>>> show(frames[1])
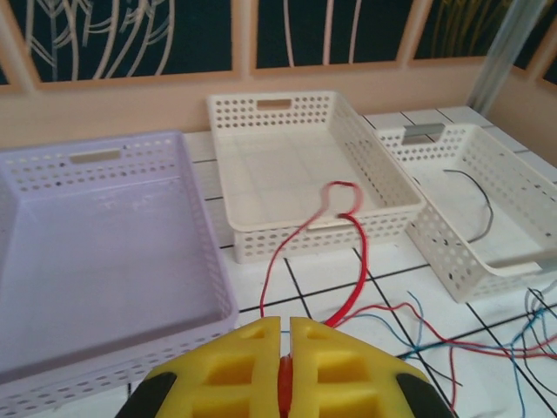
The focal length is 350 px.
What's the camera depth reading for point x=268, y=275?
~0.44m
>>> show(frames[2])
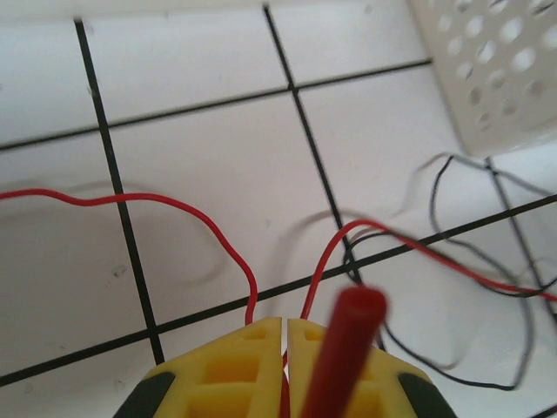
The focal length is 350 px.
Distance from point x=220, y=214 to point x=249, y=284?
~0.04m
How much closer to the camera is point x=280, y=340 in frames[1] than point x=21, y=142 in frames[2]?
0.08m
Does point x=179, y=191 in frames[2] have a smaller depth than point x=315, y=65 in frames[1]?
yes
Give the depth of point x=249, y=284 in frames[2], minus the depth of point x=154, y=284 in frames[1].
-0.25m
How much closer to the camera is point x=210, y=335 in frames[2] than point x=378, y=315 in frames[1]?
0.25m
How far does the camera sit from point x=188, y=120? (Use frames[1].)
~0.66m
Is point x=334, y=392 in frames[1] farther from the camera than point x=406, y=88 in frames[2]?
no
